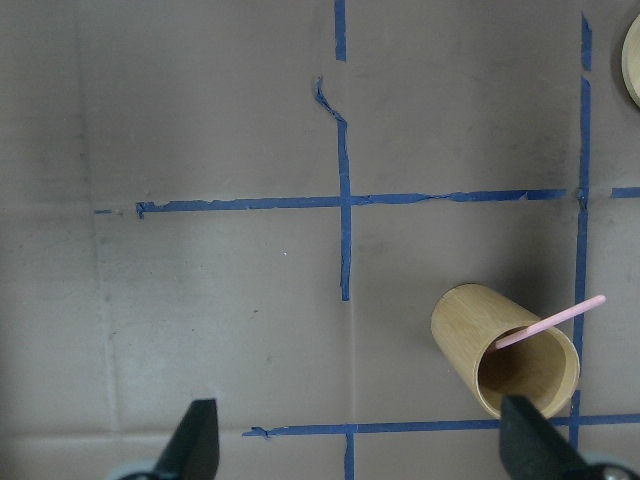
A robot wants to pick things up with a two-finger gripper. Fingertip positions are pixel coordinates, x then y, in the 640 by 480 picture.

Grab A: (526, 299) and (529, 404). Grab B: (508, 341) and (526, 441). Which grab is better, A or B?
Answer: A

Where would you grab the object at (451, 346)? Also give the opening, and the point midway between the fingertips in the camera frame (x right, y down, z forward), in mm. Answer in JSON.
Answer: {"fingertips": [[520, 300], [528, 406]], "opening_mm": 90, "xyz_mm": [161, 95, 374]}

